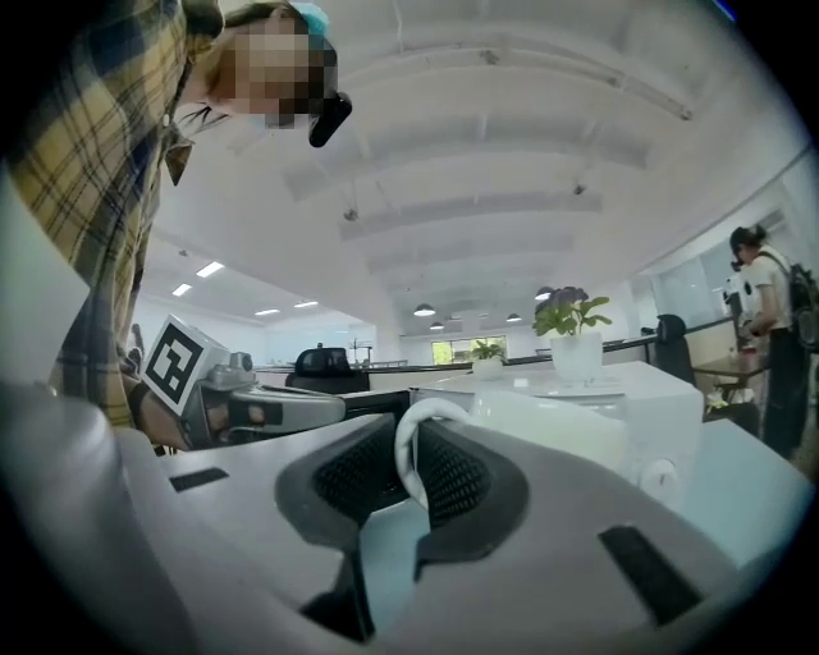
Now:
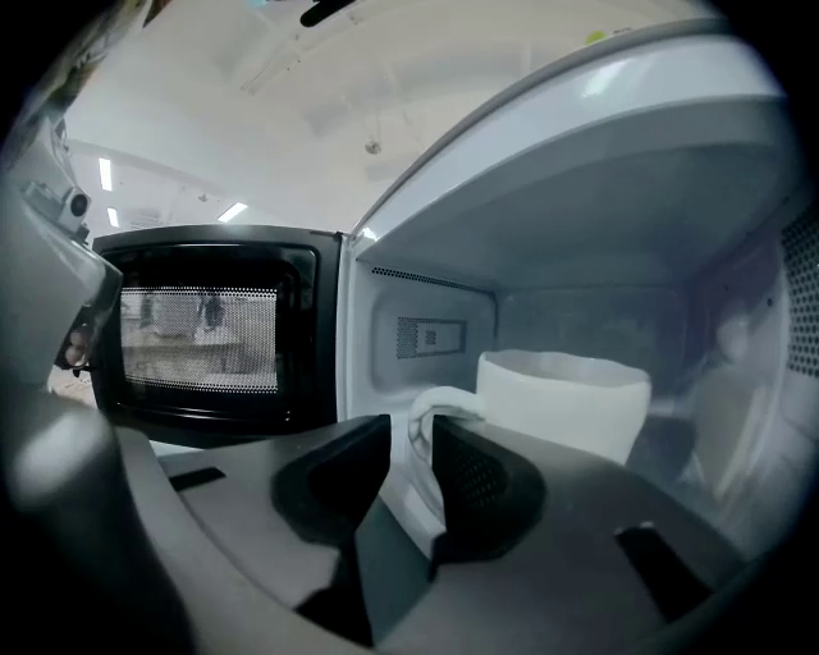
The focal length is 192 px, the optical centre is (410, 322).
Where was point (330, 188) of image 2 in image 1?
[309, 249]
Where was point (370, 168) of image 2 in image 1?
[344, 228]
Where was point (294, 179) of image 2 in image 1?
[276, 242]
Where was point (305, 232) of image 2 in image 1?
[392, 395]
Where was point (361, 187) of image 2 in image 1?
[337, 246]
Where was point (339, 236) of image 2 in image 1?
[407, 392]
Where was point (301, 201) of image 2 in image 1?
[282, 263]
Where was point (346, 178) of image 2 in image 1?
[323, 239]
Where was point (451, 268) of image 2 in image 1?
hidden
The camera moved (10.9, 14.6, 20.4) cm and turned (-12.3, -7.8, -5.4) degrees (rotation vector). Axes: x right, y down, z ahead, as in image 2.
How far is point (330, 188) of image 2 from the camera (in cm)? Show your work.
Same point in image 1: (309, 249)
Lens distortion: too large to triangulate
Depth by eye ≈ 259.4 cm
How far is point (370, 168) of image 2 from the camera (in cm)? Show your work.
Same point in image 1: (344, 228)
Lens distortion: too large to triangulate
Depth by eye ≈ 290.9 cm
